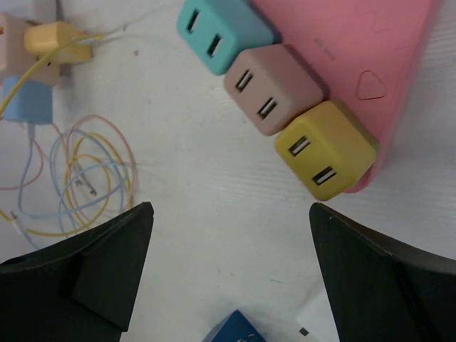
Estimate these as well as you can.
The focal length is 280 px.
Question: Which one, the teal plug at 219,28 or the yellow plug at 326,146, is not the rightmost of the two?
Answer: the teal plug

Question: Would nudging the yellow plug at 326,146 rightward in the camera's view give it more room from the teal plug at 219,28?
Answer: yes

